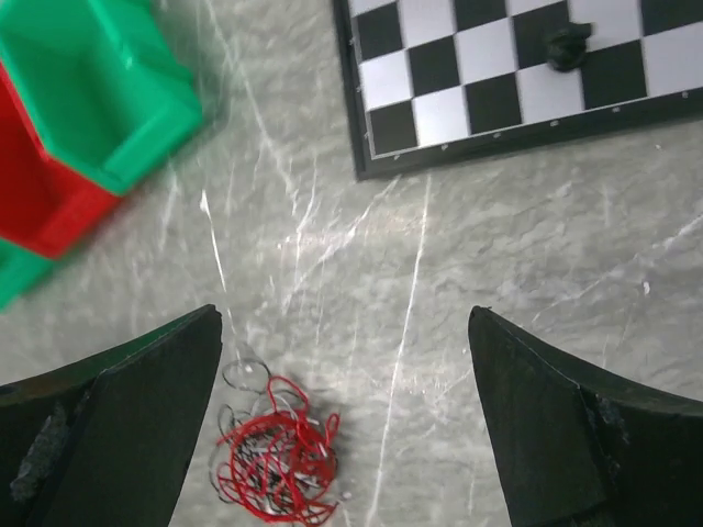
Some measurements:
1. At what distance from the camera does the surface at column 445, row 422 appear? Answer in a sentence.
The surface at column 445, row 422 appears at a camera distance of 0.341 meters.
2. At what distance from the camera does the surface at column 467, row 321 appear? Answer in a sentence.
The surface at column 467, row 321 appears at a camera distance of 0.328 meters.
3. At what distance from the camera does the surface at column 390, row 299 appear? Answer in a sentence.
The surface at column 390, row 299 appears at a camera distance of 0.349 meters.
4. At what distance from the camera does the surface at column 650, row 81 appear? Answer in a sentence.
The surface at column 650, row 81 appears at a camera distance of 0.255 meters.
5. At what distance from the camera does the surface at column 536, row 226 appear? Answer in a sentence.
The surface at column 536, row 226 appears at a camera distance of 0.304 meters.
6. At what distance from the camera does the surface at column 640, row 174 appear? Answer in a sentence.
The surface at column 640, row 174 appears at a camera distance of 0.278 meters.
